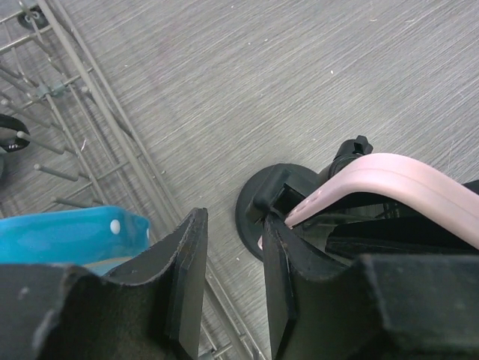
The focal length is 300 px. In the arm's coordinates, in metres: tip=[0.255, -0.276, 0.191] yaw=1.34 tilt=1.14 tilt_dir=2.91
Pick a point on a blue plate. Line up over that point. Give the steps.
Blue plate: pixel (99, 238)
Going straight down, the gripper lands at: (232, 239)
Error right in the picture ≈ -0.065 m
Error up in the picture ≈ -0.010 m
Picture right, in the arm's axes = (cos(yaw), sin(yaw)) = (cos(1.34), sin(1.34)) = (0.229, 0.973)
Picture up, in the arm's axes = (-sin(yaw), cos(yaw)) = (-0.973, 0.229)
Move = error right * picture right + error up * picture up = -0.065 * (0.229, 0.973) + (-0.010) * (-0.973, 0.229) = (-0.005, -0.066) m
Target = tip + move = (0.255, -0.276) + (-0.005, -0.066) = (0.250, -0.342) m
Distance to move = sqrt((-0.005)^2 + (-0.066)^2) = 0.066 m
Lined up already (within 0.02 m)? 0.066 >= 0.02, so no
